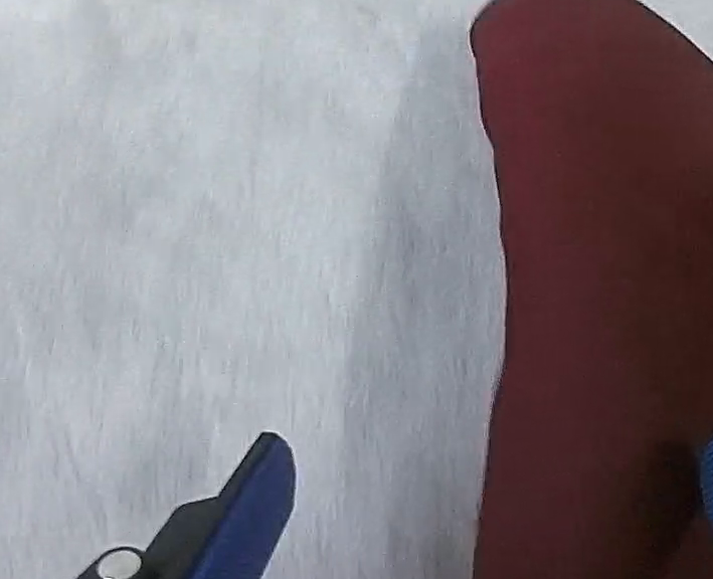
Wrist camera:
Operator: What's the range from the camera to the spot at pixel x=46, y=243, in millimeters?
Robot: The depth is 158 mm.
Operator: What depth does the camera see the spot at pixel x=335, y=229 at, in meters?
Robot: I'd say 0.173 m.
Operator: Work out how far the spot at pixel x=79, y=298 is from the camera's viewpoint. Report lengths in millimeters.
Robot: Depth: 155 mm.
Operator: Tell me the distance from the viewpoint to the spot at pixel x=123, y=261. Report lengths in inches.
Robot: The spot at pixel x=123, y=261 sits about 6.3 in away.
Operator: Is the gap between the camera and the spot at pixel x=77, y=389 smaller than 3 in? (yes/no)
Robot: No
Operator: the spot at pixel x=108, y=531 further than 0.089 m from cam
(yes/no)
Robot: Yes
